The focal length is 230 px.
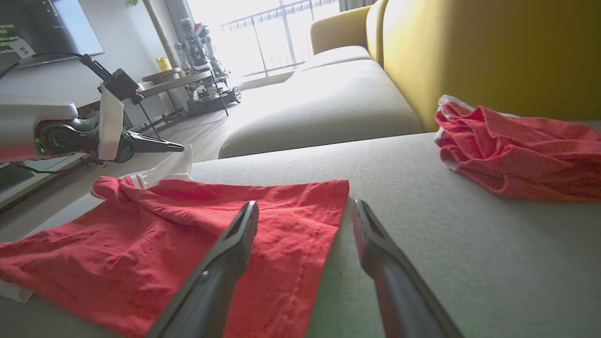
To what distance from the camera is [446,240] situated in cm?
19.0

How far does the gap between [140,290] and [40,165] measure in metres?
2.338

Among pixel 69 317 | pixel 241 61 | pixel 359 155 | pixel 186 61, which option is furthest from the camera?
pixel 241 61

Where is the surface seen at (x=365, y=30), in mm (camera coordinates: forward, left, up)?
(2341, -649, 1613)

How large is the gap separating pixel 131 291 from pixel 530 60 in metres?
0.672

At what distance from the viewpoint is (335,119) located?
0.607 metres

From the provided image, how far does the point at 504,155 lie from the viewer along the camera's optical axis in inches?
7.42

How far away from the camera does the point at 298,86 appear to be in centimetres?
106.0

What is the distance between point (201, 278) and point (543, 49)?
0.607 m

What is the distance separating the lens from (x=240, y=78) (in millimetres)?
4009

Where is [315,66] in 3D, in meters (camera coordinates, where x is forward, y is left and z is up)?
(1.661, -0.099, 0.871)

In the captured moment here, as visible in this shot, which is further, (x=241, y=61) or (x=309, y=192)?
(x=241, y=61)

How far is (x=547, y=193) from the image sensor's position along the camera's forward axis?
7.63 inches

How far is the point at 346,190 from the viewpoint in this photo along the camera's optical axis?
25.4 centimetres

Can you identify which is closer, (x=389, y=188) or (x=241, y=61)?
(x=389, y=188)

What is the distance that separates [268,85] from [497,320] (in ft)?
13.204

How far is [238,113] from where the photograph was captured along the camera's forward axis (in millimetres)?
2567

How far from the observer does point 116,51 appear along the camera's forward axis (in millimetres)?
2597

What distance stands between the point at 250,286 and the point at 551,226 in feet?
0.809

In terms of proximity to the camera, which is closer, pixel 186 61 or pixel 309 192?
pixel 309 192

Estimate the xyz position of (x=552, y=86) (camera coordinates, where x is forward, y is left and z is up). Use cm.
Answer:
(40.1, -46.1, 18.7)

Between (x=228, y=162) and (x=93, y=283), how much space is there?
0.894 feet

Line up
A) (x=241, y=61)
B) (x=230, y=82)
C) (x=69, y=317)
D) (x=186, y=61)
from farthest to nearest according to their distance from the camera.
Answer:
(x=241, y=61) > (x=230, y=82) > (x=186, y=61) > (x=69, y=317)
